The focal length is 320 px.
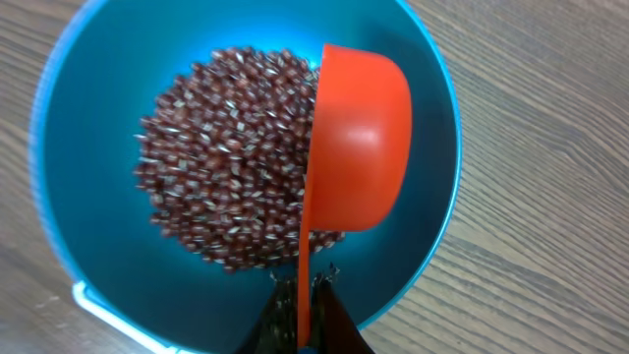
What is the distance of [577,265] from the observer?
221mm

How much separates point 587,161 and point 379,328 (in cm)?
18.9

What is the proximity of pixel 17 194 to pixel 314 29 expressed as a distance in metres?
0.237

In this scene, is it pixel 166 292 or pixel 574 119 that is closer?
pixel 166 292

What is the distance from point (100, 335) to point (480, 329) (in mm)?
264

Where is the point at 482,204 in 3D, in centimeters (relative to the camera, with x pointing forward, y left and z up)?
(22.3, -12.0, -2.0)

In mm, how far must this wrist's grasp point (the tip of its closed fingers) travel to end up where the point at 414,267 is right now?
48

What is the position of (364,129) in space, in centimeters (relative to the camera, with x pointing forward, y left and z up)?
(9.8, -1.6, 1.4)

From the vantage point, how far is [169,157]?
0.537ft

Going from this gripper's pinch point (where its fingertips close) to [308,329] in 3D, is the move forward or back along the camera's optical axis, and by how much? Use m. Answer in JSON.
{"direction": "back", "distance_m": 0.028}

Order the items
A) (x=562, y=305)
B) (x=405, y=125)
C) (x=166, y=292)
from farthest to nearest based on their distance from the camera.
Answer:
1. (x=562, y=305)
2. (x=166, y=292)
3. (x=405, y=125)

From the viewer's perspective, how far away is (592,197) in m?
0.223

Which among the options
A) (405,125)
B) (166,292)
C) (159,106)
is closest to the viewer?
(405,125)

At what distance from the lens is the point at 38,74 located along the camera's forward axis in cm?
22.9

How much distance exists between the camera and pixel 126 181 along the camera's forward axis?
16.1 centimetres

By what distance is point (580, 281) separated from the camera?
8.69 inches

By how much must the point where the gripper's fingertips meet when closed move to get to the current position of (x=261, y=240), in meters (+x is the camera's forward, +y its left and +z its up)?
(0.075, 0.027, 0.000)

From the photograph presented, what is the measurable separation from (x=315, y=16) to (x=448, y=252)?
0.572 ft

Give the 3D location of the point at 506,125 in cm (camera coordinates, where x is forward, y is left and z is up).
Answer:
(22.6, -13.9, 3.6)

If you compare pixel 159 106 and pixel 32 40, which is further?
pixel 32 40

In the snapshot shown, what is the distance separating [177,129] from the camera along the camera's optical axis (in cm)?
16.4

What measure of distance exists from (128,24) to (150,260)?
0.108 metres

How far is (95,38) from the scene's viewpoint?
13.1 centimetres

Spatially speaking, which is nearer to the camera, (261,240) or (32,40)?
(261,240)

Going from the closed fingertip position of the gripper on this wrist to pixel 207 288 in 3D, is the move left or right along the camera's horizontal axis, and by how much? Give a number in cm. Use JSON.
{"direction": "left", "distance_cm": 5.1}

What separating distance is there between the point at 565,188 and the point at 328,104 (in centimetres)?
21.7

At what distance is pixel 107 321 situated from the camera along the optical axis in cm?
20.6
